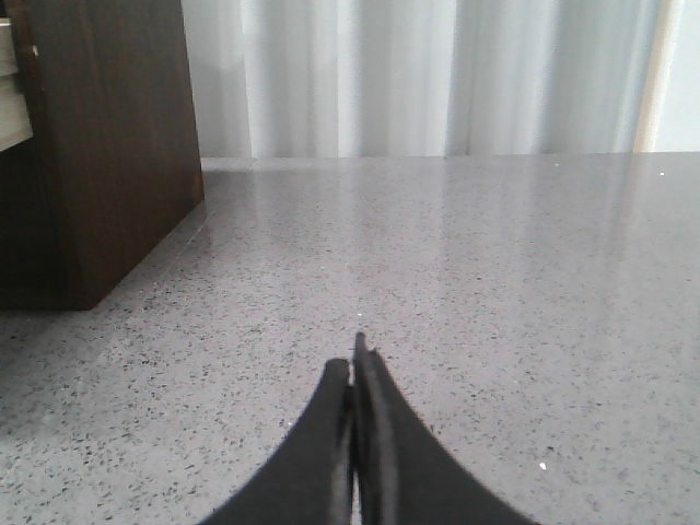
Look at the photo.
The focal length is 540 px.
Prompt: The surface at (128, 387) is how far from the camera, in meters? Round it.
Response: 0.28 meters from the camera.

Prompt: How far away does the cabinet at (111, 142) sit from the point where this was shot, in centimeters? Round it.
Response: It's about 37 centimeters away.

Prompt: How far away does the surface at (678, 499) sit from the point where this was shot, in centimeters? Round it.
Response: Around 21 centimeters.

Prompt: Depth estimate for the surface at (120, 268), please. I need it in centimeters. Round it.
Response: Estimated at 39 centimeters.

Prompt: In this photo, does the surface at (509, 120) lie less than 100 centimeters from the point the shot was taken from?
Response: yes

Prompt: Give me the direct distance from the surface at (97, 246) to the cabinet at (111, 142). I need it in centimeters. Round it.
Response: Straight line: 7 centimeters.

